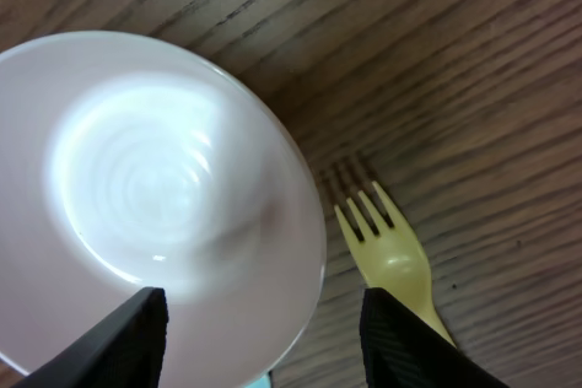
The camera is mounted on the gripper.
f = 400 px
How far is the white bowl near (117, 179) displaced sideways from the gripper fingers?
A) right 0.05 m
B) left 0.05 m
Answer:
B
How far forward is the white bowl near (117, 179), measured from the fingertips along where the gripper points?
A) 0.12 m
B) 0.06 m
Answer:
B
